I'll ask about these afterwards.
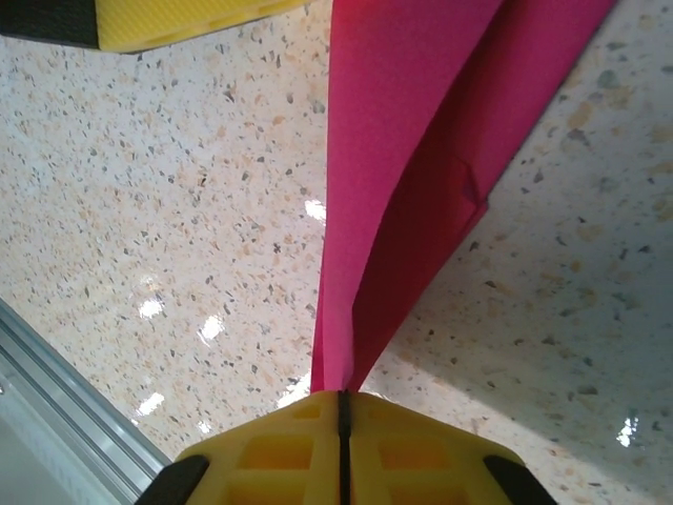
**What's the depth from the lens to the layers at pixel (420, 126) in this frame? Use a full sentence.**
Measured from the camera, the layers at pixel (420, 126) are 8.1 cm away.

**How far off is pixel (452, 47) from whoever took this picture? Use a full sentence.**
Pixel (452, 47) is at a depth of 7.4 cm.

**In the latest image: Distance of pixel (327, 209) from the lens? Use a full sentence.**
Relative to the camera, pixel (327, 209) sits at a depth of 10.1 cm.

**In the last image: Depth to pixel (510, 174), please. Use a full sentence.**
Pixel (510, 174) is at a depth of 8.1 cm.

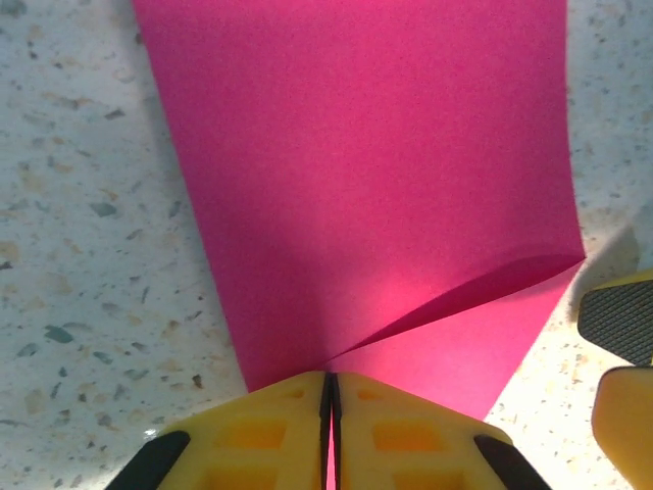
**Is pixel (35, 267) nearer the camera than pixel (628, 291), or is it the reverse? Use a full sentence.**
Between pixel (35, 267) and pixel (628, 291), the one more in the foreground is pixel (35, 267).

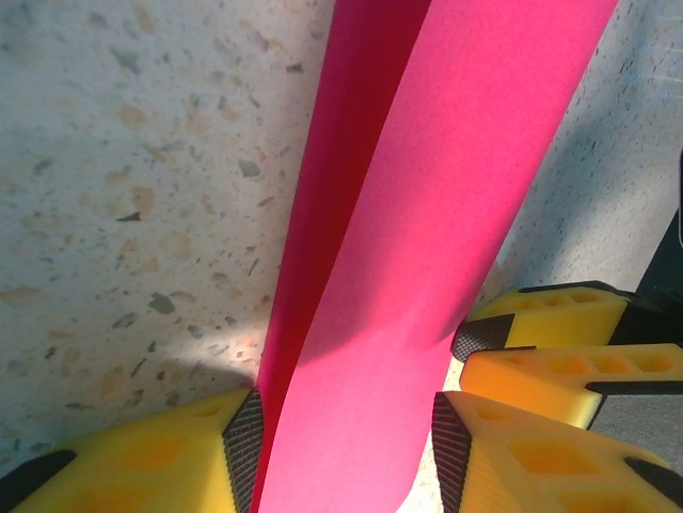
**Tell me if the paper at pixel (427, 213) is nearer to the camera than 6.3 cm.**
no

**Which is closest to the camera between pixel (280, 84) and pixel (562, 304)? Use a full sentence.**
The nearer to the camera, of pixel (280, 84) and pixel (562, 304), is pixel (280, 84).

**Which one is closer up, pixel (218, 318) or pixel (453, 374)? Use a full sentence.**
From the camera's viewpoint, the closer of pixel (218, 318) and pixel (453, 374) is pixel (218, 318).

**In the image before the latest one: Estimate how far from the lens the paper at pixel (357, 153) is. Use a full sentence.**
The estimated depth of the paper at pixel (357, 153) from the camera is 8.9 cm.

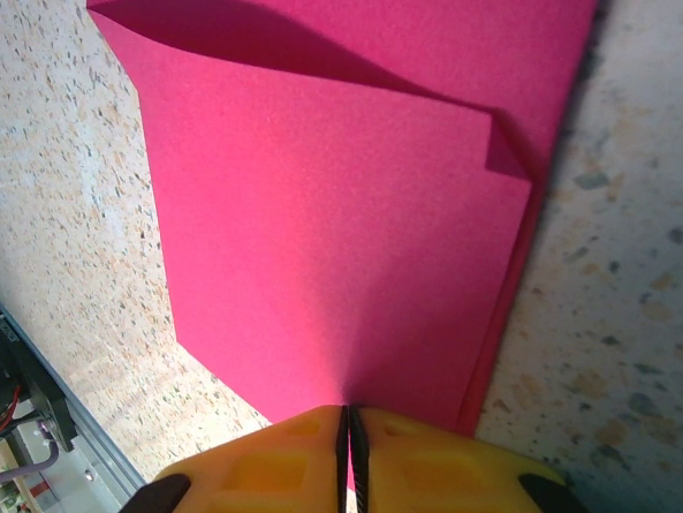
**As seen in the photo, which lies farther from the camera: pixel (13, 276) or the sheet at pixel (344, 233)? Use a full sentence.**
For pixel (13, 276) versus the sheet at pixel (344, 233), the deeper object is pixel (13, 276).

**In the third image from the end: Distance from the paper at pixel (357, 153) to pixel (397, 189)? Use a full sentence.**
Pixel (397, 189) and the paper at pixel (357, 153) are 1.3 cm apart.

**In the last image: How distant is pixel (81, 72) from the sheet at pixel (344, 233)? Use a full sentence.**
The segment joining the sheet at pixel (344, 233) and pixel (81, 72) has a length of 9.8 cm.

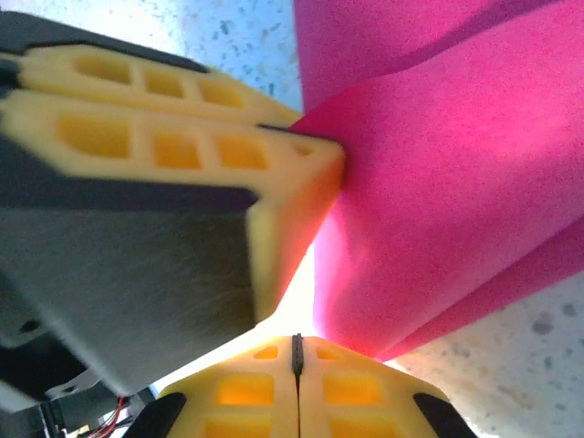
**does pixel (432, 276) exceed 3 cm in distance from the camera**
yes

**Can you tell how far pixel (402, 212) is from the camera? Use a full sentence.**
The estimated depth of pixel (402, 212) from the camera is 7.0 cm.

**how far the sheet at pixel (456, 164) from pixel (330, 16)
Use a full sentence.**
A string stretched from the sheet at pixel (456, 164) to pixel (330, 16) would measure 4.5 cm.

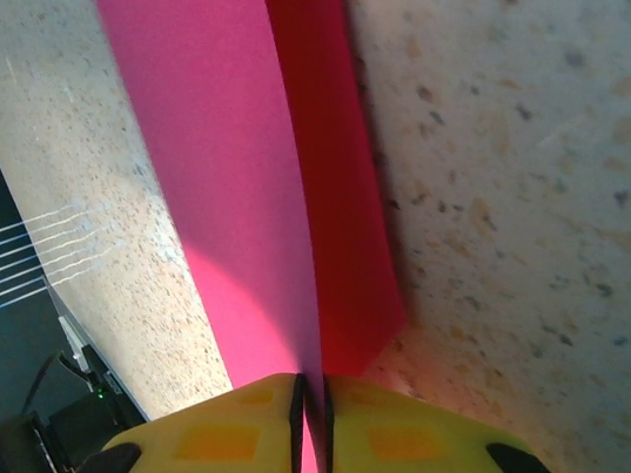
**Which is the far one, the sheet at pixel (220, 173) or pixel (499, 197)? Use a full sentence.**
Checking the sheet at pixel (220, 173) against pixel (499, 197), the farther from the camera turns out to be the sheet at pixel (220, 173).

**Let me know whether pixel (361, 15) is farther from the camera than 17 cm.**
no

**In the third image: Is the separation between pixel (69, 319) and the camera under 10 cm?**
yes

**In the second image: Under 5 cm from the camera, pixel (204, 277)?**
no

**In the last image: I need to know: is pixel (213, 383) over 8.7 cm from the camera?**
yes

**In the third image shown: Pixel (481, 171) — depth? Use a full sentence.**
Looking through the camera, pixel (481, 171) is about 11.3 cm away.

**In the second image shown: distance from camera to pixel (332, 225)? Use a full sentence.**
The distance from the camera to pixel (332, 225) is 9.1 cm.

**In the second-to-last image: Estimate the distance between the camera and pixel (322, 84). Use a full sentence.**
The distance from the camera to pixel (322, 84) is 8.6 cm.

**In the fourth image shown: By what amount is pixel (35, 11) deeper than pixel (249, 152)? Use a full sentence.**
Along the viewing axis, pixel (35, 11) lies beyond pixel (249, 152) by 4.5 cm.

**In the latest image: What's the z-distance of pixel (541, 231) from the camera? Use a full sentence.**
The estimated depth of pixel (541, 231) from the camera is 6.2 cm.

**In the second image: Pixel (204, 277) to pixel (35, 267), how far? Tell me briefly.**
Straight-line distance, pixel (204, 277) to pixel (35, 267): 3.1 cm.

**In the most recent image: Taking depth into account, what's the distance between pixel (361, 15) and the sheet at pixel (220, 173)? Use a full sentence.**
Taking depth into account, pixel (361, 15) and the sheet at pixel (220, 173) are 5.6 cm apart.

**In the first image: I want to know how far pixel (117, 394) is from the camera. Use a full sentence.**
The distance from the camera to pixel (117, 394) is 21.1 cm.

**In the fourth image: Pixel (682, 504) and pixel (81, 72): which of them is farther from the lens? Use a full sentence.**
Comparing pixel (81, 72) and pixel (682, 504), the more distant object is pixel (81, 72).

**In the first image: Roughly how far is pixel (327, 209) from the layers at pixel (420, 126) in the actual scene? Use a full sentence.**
The real-world distance between pixel (327, 209) and the layers at pixel (420, 126) is approximately 3.1 cm.

